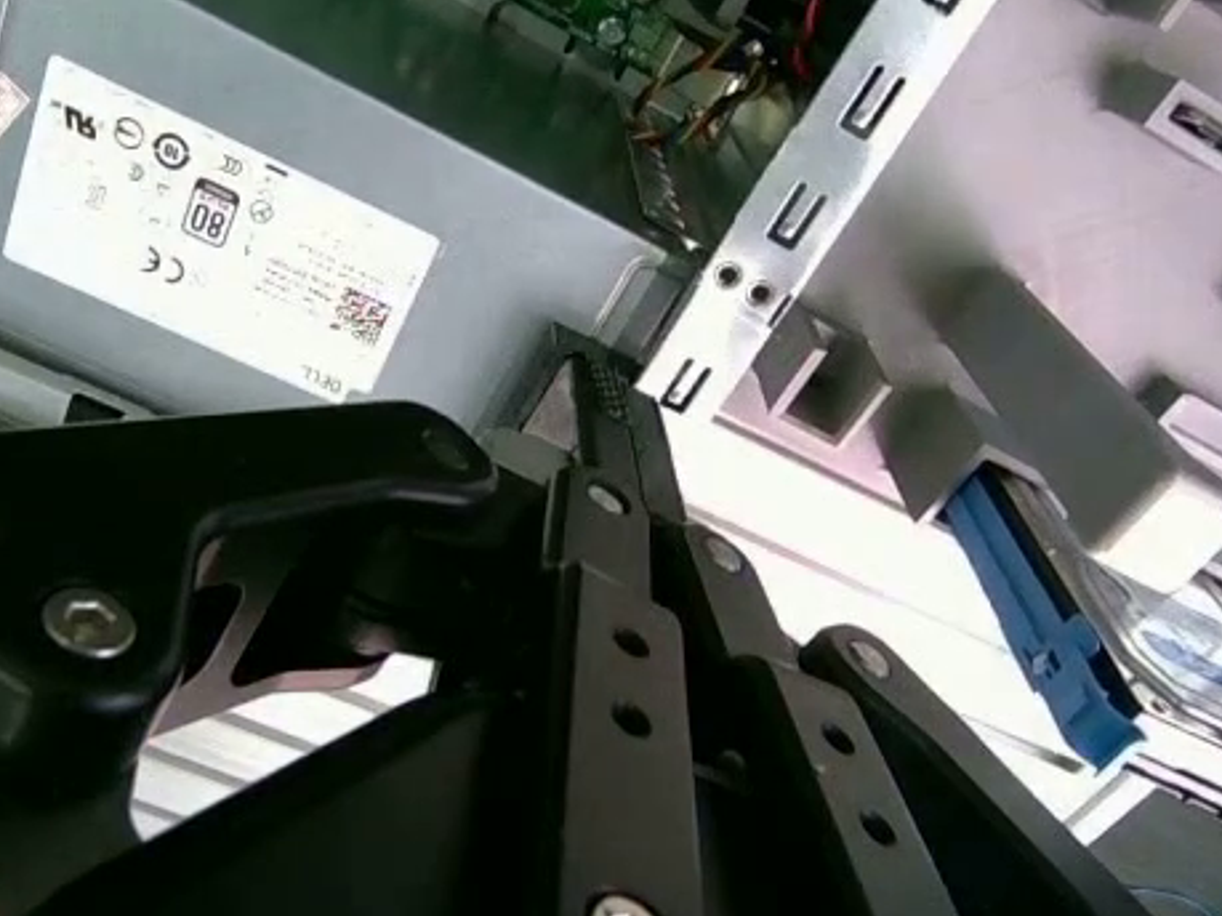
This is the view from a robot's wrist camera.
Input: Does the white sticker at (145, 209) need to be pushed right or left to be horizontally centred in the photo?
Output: right
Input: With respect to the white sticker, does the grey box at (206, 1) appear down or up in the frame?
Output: up
